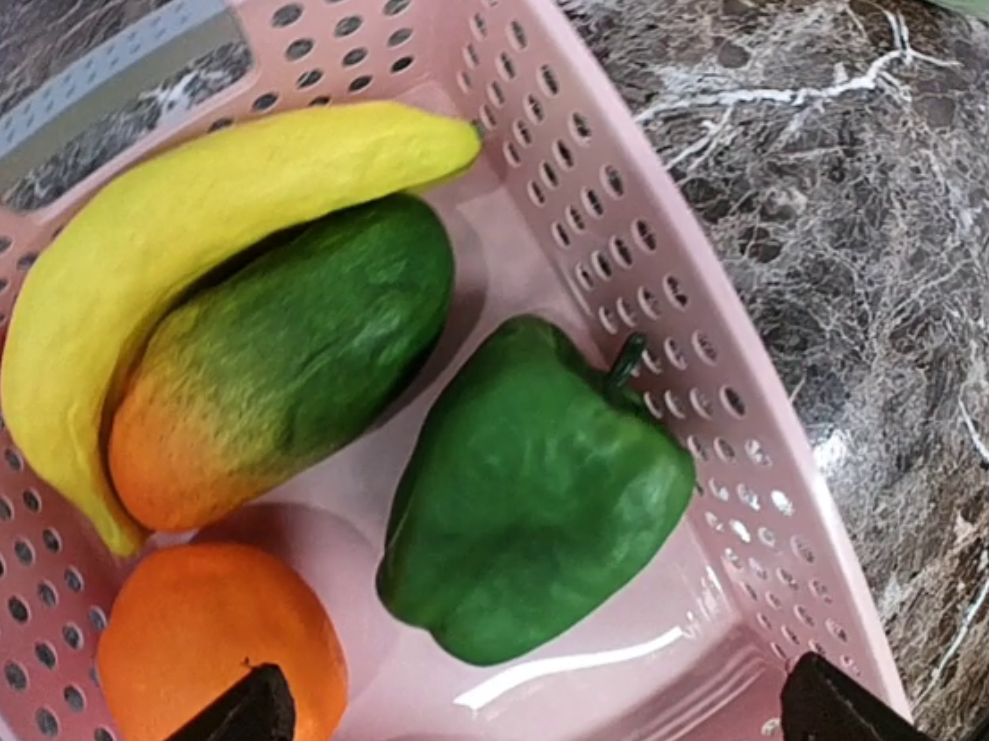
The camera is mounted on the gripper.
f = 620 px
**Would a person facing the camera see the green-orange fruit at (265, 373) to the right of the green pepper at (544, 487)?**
Yes

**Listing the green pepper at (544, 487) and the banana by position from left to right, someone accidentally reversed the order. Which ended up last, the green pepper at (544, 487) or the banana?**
The banana

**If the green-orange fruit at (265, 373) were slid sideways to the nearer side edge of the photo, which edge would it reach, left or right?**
Left

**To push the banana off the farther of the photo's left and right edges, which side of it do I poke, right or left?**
Left

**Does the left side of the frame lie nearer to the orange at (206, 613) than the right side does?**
Yes

